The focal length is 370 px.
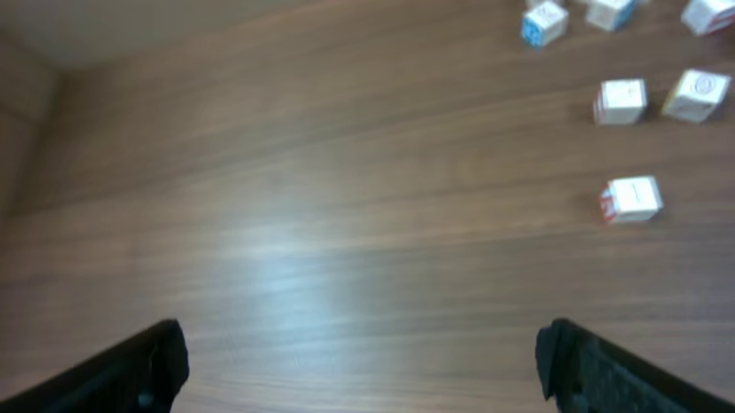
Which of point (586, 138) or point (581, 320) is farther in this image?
point (586, 138)

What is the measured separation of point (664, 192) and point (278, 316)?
382 millimetres

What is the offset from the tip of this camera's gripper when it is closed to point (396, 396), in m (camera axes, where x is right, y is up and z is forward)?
(0.026, -0.133, 0.233)

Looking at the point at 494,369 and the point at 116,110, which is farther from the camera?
the point at 116,110

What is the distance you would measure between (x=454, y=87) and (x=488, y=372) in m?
0.301

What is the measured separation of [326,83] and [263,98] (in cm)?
9.3

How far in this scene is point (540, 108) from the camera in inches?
15.34

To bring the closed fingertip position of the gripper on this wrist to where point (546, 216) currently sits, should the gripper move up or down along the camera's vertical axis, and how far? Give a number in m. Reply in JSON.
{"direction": "up", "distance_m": 0.025}

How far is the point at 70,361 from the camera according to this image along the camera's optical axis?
439mm

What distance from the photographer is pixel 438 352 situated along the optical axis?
33.1 centimetres

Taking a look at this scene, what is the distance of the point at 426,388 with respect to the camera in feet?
1.061

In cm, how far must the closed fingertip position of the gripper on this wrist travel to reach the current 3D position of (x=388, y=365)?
26.8

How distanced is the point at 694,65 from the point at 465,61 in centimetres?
22.1

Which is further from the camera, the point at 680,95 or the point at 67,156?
the point at 67,156

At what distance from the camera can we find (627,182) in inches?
12.22

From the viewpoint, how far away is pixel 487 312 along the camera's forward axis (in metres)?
0.332

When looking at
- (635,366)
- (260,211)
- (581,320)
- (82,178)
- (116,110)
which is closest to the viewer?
(635,366)

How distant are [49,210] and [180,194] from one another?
0.238m

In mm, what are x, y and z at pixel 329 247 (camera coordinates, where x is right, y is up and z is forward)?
(-43, -43, 400)

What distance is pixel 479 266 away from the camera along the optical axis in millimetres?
348

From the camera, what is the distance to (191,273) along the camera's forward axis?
438 millimetres

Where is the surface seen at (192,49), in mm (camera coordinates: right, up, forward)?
(-285, 255, 597)

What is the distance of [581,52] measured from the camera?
0.400 metres

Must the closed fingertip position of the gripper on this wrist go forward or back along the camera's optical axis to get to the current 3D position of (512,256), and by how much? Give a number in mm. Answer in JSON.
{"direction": "forward", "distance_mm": 248}

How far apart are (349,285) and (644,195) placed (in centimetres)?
27.2

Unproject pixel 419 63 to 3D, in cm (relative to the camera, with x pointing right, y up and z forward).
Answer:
(6.2, 17.7, 45.7)

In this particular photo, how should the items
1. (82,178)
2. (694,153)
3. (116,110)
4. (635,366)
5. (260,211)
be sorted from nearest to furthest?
(635,366)
(694,153)
(260,211)
(82,178)
(116,110)
